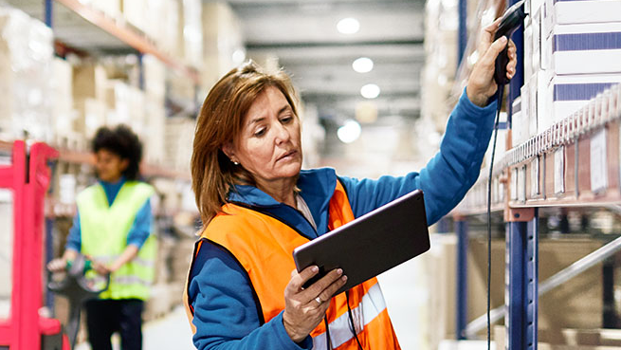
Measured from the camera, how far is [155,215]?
6718 millimetres

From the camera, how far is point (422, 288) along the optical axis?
936 cm

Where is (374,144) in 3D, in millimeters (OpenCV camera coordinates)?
(2126, -1001, 20261)

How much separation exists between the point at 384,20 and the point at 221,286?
34.2 ft

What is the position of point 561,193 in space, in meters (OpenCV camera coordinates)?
(0.44, 0.03, 1.07)

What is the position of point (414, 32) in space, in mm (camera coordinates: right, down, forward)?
(2014, -2747, 11889)

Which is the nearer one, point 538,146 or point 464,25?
point 538,146

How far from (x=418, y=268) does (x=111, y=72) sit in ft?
26.3

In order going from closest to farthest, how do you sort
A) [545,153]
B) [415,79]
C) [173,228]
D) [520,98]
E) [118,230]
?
[545,153] < [520,98] < [118,230] < [173,228] < [415,79]

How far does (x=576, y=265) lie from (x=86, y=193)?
2.82 metres

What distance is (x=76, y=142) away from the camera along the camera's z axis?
5.15m

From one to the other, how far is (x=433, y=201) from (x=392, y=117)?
20.3 metres

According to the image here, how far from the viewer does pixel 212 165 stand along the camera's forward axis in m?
1.71

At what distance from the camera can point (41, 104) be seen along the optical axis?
14.3ft

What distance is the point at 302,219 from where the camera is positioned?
1632 mm

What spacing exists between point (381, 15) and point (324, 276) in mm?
10264

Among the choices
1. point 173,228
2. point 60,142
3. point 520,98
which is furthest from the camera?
point 173,228

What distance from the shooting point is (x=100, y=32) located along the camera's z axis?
575 cm

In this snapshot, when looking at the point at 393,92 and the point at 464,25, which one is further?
the point at 393,92

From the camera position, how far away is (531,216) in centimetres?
166

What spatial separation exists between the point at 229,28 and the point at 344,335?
28.1 feet

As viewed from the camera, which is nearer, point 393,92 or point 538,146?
point 538,146

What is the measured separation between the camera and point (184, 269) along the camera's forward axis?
7.71 m
